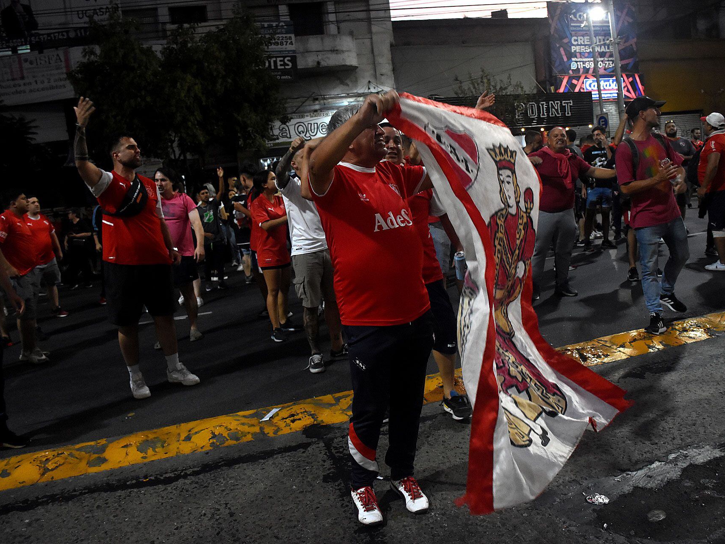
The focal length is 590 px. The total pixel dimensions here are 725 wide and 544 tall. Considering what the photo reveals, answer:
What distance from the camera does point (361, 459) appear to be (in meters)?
2.77

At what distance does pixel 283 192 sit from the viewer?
3779 mm

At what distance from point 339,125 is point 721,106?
3500 cm

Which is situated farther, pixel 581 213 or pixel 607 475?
pixel 581 213

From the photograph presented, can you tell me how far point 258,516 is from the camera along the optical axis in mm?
2894

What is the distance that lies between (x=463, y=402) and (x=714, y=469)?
1433 mm

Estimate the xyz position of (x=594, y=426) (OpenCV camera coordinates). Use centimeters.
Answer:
(106, 70, 266)

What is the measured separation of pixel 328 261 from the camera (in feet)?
18.3

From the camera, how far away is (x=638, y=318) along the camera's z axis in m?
5.67

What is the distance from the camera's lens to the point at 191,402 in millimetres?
4795

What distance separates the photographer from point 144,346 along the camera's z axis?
7086 mm

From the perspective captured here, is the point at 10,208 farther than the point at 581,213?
No

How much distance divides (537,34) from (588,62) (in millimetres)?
2973

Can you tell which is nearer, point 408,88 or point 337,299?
point 337,299

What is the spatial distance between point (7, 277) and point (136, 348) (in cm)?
108

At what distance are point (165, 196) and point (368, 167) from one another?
15.9 ft

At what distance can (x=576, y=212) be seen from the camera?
12.2 m

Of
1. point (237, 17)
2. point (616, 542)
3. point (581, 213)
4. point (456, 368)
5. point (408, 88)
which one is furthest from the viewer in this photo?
point (408, 88)

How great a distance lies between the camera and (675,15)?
3235 centimetres

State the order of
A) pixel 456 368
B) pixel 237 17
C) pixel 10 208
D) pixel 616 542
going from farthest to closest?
pixel 237 17 > pixel 10 208 > pixel 456 368 > pixel 616 542

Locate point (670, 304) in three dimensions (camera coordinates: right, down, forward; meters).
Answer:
(2.89, 0.31, 5.48)

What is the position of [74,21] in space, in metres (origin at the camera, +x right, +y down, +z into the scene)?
(-11.82, -10.32, 24.60)

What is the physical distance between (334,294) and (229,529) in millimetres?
3032
